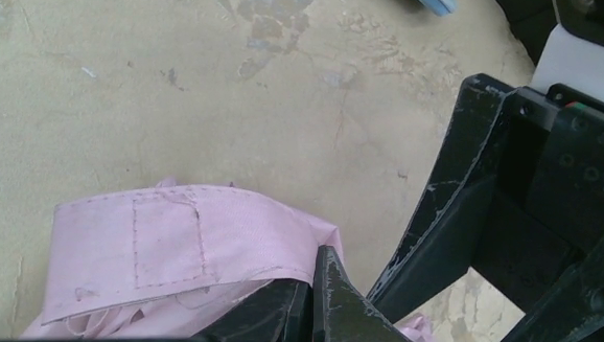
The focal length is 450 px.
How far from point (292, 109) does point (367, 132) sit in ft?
0.268

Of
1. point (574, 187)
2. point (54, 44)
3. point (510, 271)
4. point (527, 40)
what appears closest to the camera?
point (574, 187)

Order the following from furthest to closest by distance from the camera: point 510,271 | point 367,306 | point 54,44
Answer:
point 54,44
point 510,271
point 367,306

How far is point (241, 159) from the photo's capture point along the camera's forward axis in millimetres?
350

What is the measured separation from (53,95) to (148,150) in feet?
0.210

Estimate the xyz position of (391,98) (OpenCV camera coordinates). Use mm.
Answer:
(89, -71, 443)

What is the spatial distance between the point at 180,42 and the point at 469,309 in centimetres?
37.9

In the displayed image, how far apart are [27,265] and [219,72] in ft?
0.590

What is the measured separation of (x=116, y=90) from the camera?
31.1cm

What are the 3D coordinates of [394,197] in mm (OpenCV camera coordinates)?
(89, 25, 427)

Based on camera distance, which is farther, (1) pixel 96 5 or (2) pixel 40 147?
(1) pixel 96 5

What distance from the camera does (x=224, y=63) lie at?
354mm

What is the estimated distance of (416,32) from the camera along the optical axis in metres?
0.475

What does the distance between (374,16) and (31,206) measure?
33.5 centimetres

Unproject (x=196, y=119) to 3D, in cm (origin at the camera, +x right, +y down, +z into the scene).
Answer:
(-7.6, -3.7, 33.6)

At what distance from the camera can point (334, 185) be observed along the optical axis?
393 millimetres

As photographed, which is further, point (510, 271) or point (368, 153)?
point (368, 153)

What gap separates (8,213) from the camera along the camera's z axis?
0.889 ft

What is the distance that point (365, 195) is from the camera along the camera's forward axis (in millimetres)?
409

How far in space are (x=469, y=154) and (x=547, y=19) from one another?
461 mm

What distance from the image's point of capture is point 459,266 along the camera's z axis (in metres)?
0.202

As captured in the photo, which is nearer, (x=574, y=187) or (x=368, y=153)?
(x=574, y=187)

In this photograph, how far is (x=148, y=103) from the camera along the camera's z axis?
0.320 m
